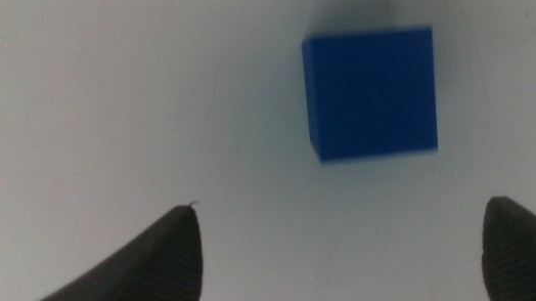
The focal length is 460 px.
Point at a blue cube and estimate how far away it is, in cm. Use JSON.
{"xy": [372, 93], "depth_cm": 18.5}
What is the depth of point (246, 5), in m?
0.23
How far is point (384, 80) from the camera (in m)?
0.18
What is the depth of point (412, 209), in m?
0.25
